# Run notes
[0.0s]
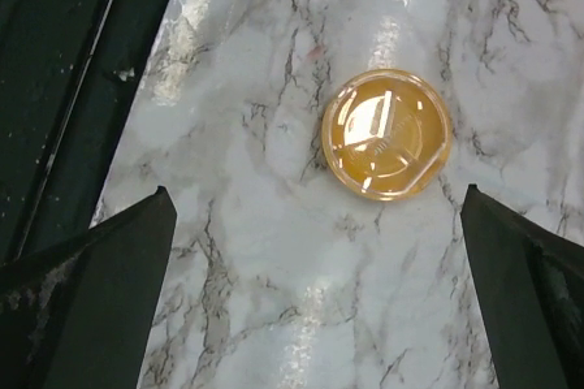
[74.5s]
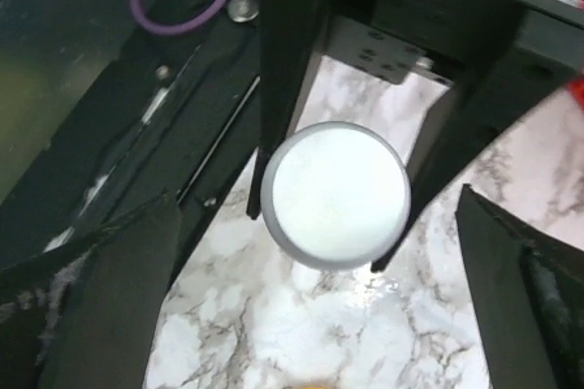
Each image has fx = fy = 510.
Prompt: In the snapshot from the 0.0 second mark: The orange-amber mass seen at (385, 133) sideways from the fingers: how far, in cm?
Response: 3.5 cm right

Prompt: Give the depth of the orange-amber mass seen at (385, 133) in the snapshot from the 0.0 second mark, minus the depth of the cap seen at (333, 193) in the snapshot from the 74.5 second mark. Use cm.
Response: 15.1 cm

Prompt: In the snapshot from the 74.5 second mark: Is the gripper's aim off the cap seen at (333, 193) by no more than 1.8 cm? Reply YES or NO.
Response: YES

